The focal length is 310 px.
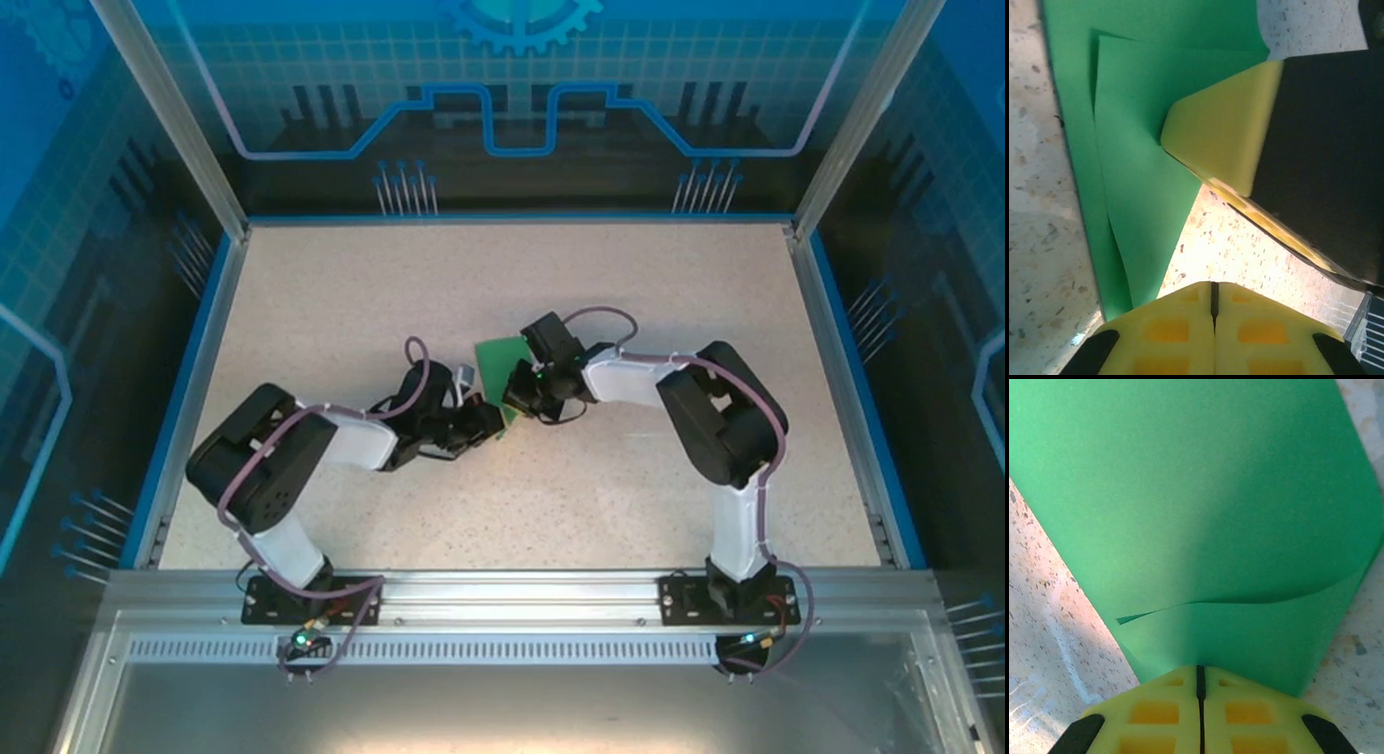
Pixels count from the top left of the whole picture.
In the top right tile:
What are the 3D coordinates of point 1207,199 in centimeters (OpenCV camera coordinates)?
(0.5, 0.5, 12.4)

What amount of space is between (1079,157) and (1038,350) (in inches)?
1.97

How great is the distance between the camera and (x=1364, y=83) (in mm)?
69

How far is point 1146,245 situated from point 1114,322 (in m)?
0.036

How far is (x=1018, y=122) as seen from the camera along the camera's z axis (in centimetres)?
6.7

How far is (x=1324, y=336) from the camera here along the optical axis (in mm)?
59

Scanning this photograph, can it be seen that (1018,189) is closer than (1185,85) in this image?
Yes

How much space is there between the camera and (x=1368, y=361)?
1.984 ft

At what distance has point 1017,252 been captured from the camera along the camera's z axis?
7.1cm

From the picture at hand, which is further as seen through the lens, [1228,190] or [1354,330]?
[1354,330]

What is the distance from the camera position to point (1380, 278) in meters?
0.066

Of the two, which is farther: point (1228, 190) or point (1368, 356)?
point (1368, 356)

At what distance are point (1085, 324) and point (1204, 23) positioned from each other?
103 millimetres

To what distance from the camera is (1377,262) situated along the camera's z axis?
0.066 metres

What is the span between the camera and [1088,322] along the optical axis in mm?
89

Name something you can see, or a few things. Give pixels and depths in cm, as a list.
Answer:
- paper (1137, 156): 9.3 cm

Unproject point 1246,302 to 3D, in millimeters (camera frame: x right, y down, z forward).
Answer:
(12, 29, 75)

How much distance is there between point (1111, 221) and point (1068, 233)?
0.013 metres
